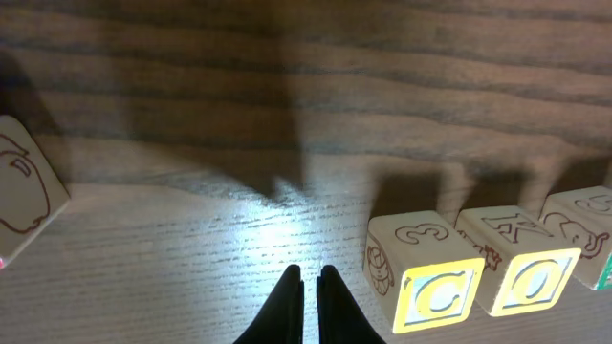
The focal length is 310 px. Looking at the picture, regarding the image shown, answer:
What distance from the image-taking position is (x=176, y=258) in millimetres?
113

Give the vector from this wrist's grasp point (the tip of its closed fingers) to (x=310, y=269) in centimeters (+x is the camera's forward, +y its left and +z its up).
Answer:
(3.3, -0.2, -0.7)

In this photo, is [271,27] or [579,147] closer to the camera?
[271,27]

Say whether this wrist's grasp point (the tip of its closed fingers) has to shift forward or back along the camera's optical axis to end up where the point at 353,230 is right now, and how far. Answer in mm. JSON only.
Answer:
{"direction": "forward", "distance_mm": 29}

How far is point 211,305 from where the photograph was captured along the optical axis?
0.411ft

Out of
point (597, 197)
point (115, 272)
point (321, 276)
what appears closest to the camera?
point (321, 276)

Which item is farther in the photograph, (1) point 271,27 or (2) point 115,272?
(2) point 115,272

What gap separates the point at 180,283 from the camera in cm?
11.8

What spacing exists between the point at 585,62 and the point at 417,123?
6.8cm

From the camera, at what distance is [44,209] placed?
8.4cm

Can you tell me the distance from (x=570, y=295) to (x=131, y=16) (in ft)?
0.802

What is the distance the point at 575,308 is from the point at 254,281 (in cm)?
19.1

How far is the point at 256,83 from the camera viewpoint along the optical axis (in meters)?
0.094

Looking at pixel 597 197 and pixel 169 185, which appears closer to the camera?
pixel 169 185

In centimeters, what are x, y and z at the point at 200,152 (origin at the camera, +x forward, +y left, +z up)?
(9.9, 3.4, 0.6)

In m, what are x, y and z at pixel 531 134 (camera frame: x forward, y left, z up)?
(0.122, -0.089, 0.015)

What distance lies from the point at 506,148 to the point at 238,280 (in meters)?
0.119

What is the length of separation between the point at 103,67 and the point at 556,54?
147 mm

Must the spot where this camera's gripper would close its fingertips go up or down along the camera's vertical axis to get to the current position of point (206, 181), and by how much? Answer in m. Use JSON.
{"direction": "up", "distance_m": 0.031}

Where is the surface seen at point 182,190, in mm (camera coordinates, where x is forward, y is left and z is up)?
(103, 42, -6)

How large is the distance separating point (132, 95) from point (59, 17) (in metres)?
0.024

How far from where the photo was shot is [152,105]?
0.297 ft

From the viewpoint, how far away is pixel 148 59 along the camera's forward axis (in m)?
0.085

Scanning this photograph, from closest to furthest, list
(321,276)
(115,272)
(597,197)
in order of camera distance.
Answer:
(321,276) < (115,272) < (597,197)

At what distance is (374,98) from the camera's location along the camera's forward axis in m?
0.103

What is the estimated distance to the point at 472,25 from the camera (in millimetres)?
100

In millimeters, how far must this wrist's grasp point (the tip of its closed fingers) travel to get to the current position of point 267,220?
29
